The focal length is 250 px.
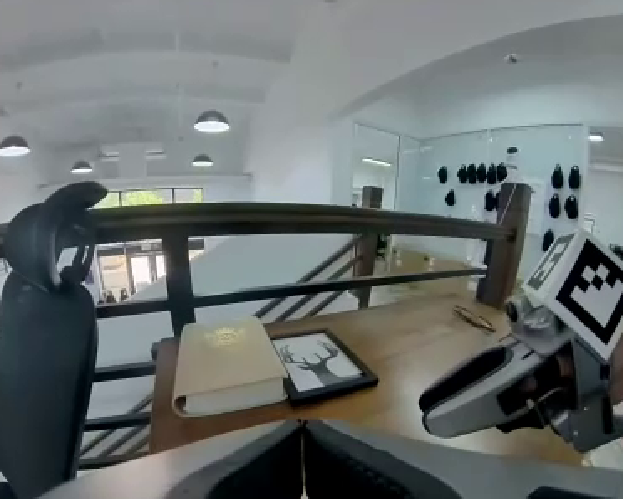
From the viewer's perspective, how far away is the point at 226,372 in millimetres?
322

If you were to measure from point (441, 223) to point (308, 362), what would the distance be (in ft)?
2.47

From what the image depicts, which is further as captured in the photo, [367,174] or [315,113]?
[367,174]

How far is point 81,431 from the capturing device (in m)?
0.17

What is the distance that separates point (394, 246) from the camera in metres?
4.24

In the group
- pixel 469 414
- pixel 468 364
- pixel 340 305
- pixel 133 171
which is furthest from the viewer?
pixel 133 171

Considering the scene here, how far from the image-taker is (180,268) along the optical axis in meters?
0.55

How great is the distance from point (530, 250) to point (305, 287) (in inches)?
126.01

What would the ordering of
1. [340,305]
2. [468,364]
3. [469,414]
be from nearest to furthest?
[469,414]
[468,364]
[340,305]

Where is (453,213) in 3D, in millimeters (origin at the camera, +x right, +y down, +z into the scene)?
(2064, -580, 3530)

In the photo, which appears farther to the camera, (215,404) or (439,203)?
(439,203)

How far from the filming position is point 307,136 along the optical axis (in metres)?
3.65

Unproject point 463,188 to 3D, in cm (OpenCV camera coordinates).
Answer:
(213.4, -92.6, 336.9)

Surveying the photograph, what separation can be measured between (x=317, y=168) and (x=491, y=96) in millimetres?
2451

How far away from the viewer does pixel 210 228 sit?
0.56 metres

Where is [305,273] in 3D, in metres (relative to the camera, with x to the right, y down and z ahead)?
(-0.054, 0.223, 2.350)

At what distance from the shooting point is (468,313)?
66.9 centimetres

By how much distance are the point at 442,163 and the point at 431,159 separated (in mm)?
227

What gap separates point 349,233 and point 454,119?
3.70 meters

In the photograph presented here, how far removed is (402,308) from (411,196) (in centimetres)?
375.0

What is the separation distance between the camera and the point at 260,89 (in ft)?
14.75

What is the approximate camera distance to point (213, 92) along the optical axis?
4334 millimetres

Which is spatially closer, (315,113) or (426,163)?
(315,113)
